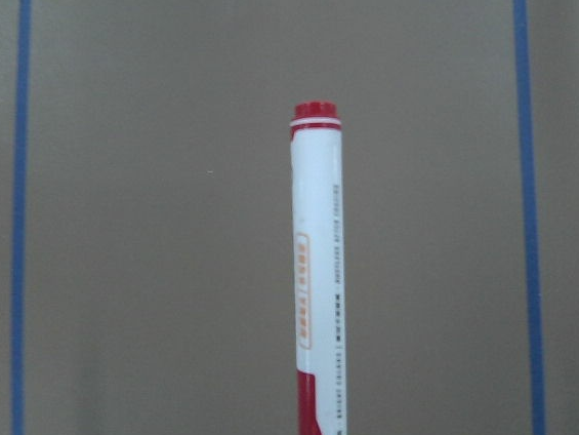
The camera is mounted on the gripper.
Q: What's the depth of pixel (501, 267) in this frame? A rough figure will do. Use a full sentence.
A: In this image, the depth of pixel (501, 267) is roughly 14 in.
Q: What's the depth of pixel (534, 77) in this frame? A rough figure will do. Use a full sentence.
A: In this image, the depth of pixel (534, 77) is roughly 15 in.
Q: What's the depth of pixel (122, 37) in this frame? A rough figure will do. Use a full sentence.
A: In this image, the depth of pixel (122, 37) is roughly 15 in.
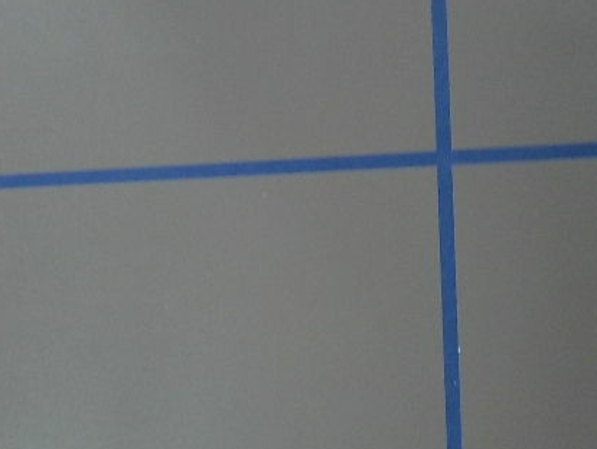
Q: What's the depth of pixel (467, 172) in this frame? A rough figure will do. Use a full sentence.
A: In this image, the depth of pixel (467, 172) is roughly 18 in.
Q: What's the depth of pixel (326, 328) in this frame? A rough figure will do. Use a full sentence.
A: In this image, the depth of pixel (326, 328) is roughly 19 in.
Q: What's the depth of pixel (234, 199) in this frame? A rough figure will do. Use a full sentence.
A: In this image, the depth of pixel (234, 199) is roughly 19 in.
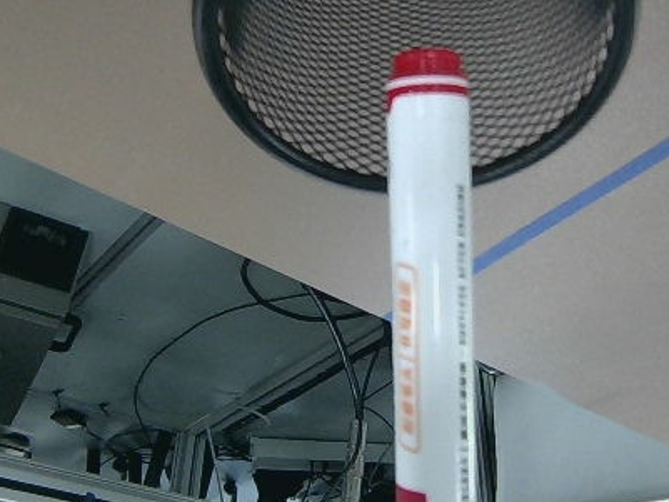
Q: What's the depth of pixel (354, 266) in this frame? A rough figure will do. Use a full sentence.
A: In this image, the depth of pixel (354, 266) is roughly 16 in.
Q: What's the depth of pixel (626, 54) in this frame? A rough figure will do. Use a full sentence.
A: In this image, the depth of pixel (626, 54) is roughly 6 in.
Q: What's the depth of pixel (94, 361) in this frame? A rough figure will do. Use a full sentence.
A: In this image, the depth of pixel (94, 361) is roughly 83 in.
